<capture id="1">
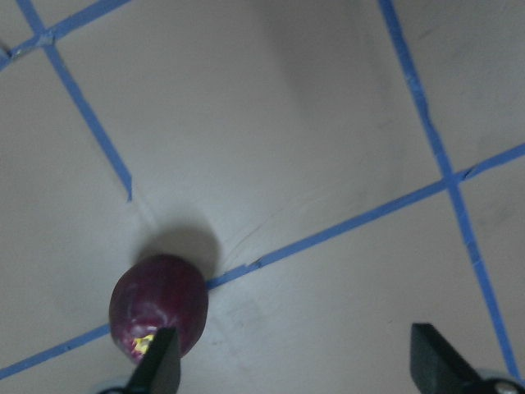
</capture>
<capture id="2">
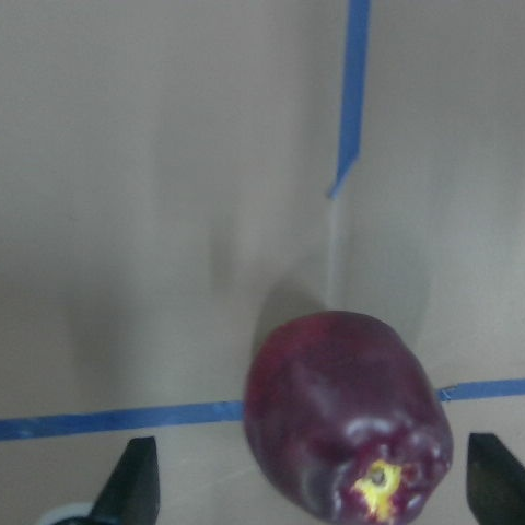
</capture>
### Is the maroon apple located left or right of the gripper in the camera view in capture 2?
right

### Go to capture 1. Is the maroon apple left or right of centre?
left

